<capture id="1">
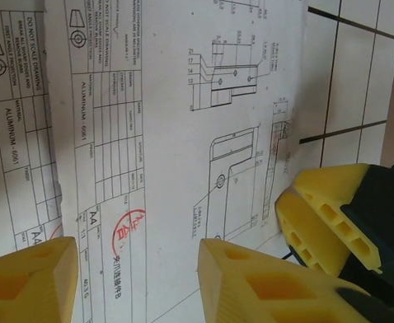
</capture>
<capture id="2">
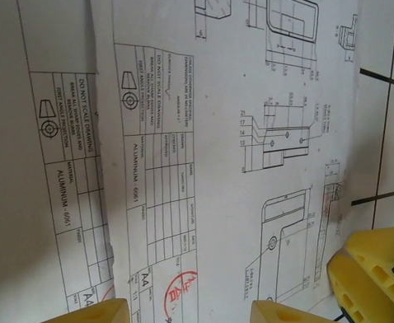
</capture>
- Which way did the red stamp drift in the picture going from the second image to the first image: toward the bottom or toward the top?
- Toward the top.
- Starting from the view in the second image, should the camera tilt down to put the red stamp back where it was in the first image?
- Yes.
